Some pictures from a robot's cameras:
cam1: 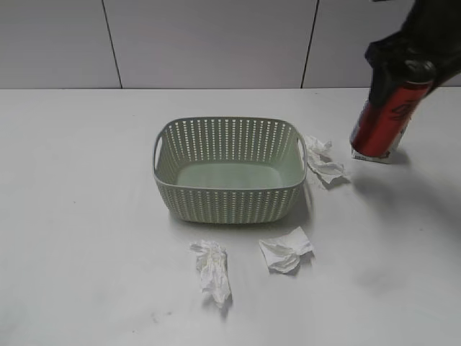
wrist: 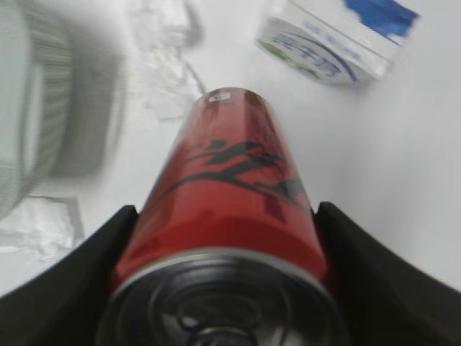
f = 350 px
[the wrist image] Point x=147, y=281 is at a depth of 76 millimeters.
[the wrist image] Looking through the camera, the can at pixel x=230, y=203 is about 85 millimeters away.
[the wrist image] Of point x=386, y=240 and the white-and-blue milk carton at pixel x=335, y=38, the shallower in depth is the white-and-blue milk carton at pixel x=335, y=38.
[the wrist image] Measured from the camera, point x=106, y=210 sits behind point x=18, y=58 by 120 millimeters.
